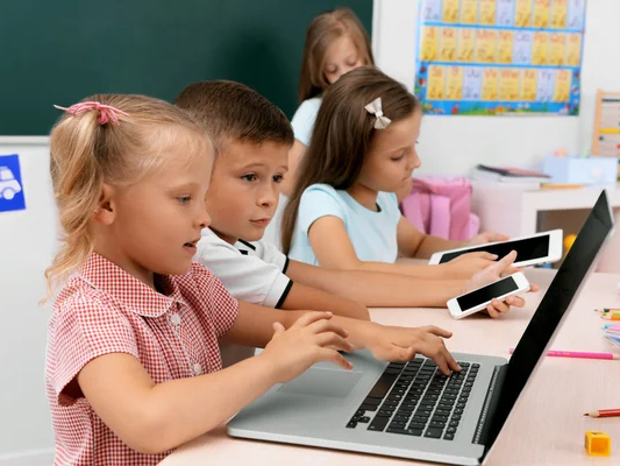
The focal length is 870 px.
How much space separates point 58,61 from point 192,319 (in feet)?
5.28

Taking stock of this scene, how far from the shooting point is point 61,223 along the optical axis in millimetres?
1033

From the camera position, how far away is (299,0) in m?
2.93

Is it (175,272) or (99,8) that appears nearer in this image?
(175,272)

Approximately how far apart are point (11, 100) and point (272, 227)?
0.98 metres

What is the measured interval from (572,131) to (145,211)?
2.94 metres

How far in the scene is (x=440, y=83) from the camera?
3342mm

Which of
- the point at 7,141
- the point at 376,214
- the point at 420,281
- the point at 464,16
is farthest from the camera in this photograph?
the point at 464,16

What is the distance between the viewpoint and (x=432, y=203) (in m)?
3.04

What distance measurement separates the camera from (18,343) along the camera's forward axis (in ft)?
8.42

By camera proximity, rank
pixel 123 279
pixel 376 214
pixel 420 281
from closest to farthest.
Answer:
pixel 123 279
pixel 420 281
pixel 376 214

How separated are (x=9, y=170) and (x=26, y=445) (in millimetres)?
848

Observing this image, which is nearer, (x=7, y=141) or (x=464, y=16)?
(x=7, y=141)

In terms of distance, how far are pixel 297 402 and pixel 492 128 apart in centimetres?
267

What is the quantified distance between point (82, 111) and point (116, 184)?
0.10 m

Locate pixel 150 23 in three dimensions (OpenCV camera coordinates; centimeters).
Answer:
(-49, -64, 265)

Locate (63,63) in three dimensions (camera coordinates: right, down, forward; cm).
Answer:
(-72, -49, 253)

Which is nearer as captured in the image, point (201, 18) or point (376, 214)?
point (376, 214)

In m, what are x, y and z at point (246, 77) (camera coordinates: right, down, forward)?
(-0.21, -0.51, 2.86)

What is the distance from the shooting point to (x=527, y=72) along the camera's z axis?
11.5ft

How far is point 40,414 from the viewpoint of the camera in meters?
2.67

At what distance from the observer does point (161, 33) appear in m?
2.67

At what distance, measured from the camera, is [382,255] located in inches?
80.2
